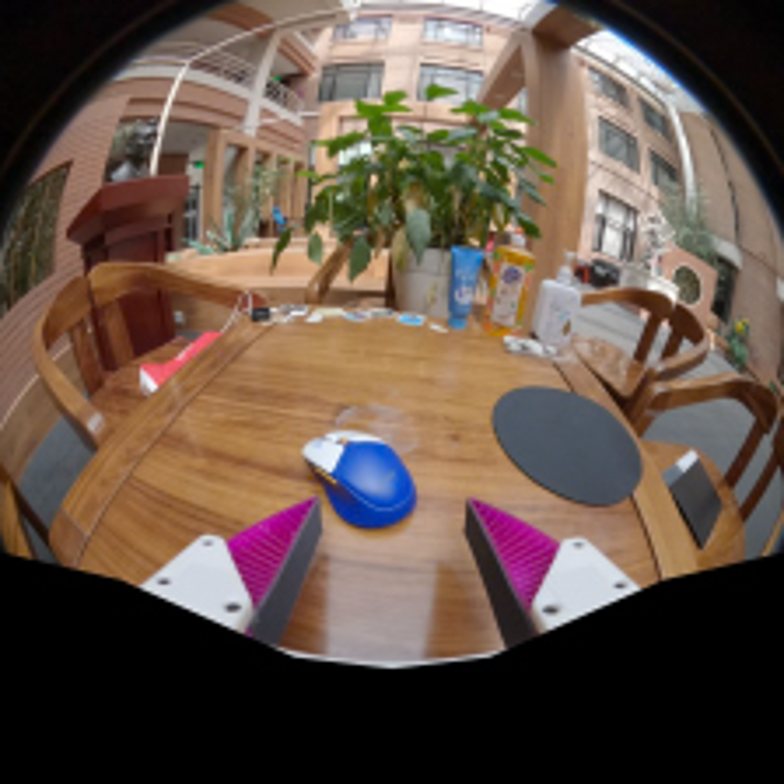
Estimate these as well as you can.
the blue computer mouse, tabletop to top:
4.0 centimeters
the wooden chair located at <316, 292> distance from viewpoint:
88.1 centimeters
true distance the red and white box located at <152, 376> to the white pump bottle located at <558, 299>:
87.7 centimeters
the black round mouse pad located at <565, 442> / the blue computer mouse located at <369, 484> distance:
23.4 centimeters
